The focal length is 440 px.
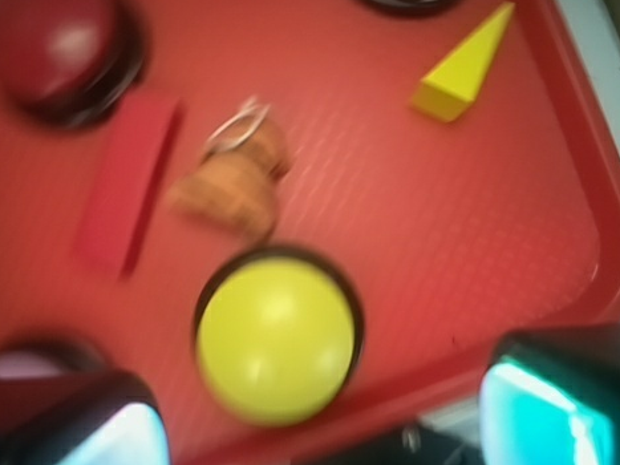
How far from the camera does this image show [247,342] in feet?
0.650

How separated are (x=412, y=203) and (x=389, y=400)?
0.342ft

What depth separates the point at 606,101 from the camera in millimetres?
246

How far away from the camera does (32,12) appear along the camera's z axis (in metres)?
0.216

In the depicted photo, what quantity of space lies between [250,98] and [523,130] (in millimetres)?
154

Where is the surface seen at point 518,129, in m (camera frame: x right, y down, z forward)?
(0.117, -0.058, 0.241)

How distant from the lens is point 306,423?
222mm

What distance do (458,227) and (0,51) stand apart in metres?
0.256

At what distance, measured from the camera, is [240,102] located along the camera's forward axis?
0.793ft

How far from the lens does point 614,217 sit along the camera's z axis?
0.227 meters

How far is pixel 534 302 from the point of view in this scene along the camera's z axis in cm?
23.3

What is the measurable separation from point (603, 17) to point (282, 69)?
0.200 metres

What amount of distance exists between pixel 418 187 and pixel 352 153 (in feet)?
0.134

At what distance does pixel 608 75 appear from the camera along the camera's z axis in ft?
0.813

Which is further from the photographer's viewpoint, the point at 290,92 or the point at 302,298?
the point at 290,92

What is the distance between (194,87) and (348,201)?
0.105m

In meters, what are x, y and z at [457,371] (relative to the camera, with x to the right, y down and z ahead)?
(0.076, 0.072, 0.221)

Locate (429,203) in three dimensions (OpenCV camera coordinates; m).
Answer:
(0.065, -0.016, 0.237)

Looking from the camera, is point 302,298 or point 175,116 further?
point 175,116

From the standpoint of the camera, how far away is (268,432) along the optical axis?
226 mm
